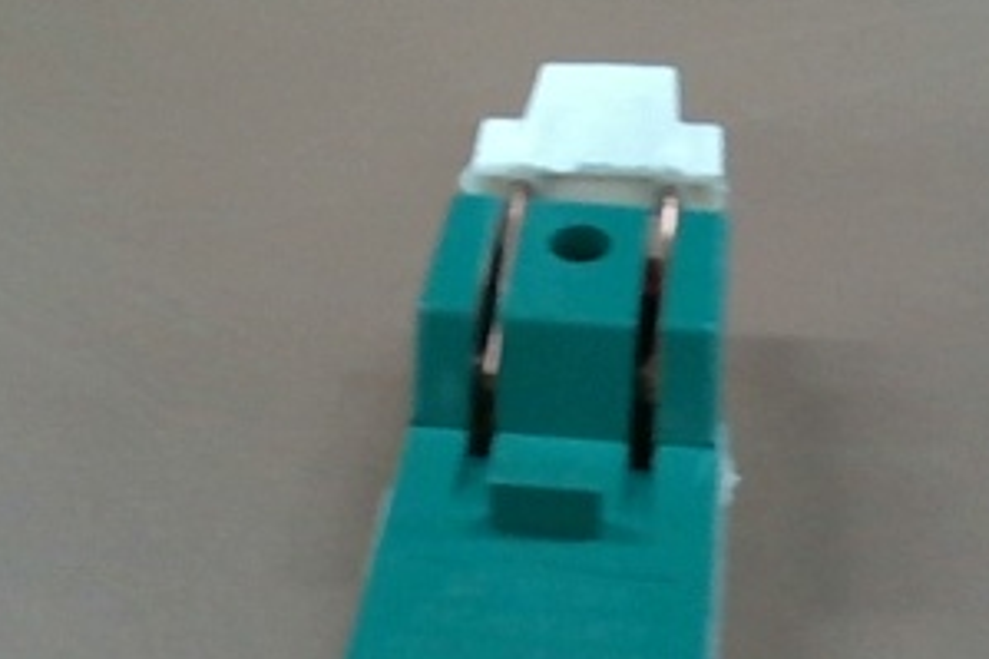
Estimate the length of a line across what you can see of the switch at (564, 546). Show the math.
True span ≈ 4.4 cm
Endpoints: (377, 532), (723, 559)
Span in the image = √((723 − 377)² + (559 − 532)²) = 347 px
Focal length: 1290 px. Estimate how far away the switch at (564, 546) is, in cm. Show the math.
Distance = focal length × true span ÷ span in the image = 1290 × 4.4 ÷ 347 = 16.4 cm
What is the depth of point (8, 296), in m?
0.241
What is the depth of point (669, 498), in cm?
16.7
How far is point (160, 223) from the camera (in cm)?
25.8
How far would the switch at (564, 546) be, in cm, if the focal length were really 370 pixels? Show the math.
Distance = focal length × true span ÷ span in the image = 370 × 4.4 ÷ 347 = 4.7 cm
